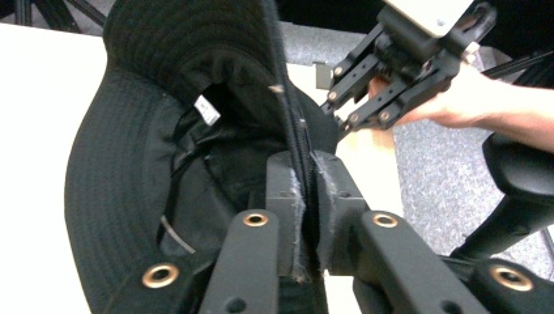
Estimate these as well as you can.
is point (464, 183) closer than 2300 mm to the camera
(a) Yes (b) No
(a) Yes

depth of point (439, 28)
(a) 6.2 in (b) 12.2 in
(a) 6.2 in

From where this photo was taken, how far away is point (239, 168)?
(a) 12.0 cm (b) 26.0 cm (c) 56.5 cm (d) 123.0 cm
(b) 26.0 cm

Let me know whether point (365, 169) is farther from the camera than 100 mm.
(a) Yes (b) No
(a) Yes

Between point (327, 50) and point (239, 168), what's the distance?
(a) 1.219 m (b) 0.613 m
(a) 1.219 m

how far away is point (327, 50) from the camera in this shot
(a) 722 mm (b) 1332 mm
(b) 1332 mm

